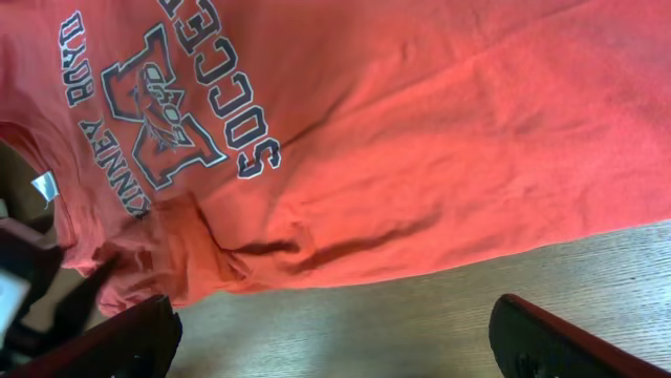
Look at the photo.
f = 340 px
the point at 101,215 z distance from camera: 39 cm
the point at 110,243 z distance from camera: 37 cm
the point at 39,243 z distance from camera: 19 cm
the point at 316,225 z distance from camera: 29 cm
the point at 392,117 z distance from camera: 25 cm
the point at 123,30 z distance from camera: 33 cm
